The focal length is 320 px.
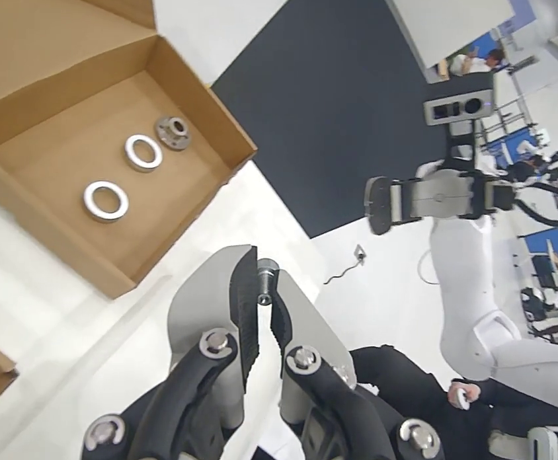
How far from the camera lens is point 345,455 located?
6.3 centimetres

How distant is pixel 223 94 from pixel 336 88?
17.34 inches

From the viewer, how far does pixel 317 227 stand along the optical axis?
139.8 cm

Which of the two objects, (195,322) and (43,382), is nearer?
(195,322)

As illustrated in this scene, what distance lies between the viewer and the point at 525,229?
5823 mm

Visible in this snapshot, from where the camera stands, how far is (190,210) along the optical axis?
48.3 centimetres

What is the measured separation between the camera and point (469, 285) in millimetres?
513

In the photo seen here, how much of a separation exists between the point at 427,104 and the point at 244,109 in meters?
1.00

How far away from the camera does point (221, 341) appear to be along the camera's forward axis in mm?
87

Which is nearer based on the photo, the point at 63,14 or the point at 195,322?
the point at 195,322

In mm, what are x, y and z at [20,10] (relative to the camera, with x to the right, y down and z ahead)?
(-340, -294, 412)

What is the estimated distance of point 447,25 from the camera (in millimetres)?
937

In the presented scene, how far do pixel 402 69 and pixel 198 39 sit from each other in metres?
1.40

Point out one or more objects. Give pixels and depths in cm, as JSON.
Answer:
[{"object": "small silver threaded bolt", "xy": [264, 281], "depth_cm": 12.9}]

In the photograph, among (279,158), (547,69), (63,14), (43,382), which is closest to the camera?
(43,382)

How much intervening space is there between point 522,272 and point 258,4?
5928 millimetres

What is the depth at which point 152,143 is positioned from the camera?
46.1cm

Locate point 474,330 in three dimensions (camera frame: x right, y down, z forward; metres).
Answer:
(0.335, 0.170, 0.530)
